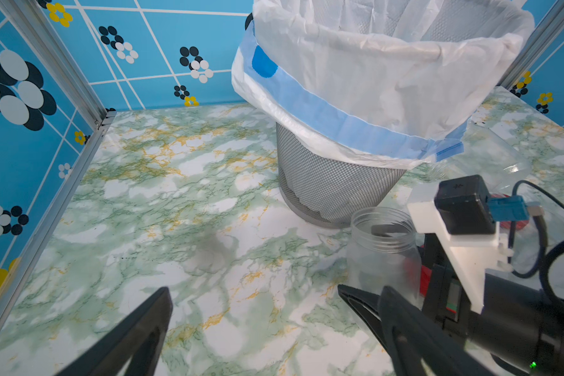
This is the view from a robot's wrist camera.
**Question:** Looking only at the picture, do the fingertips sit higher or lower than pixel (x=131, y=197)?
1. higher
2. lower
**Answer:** 2. lower

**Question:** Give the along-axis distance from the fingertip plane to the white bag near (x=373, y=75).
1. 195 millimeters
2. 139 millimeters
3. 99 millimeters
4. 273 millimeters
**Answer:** 3. 99 millimeters

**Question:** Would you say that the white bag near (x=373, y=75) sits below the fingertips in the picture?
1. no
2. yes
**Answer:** 1. no

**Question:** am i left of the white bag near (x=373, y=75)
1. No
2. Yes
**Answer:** 2. Yes

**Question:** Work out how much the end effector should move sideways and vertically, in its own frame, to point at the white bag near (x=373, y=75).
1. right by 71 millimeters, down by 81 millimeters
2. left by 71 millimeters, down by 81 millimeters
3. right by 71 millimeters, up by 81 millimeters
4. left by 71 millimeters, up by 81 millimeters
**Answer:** 3. right by 71 millimeters, up by 81 millimeters

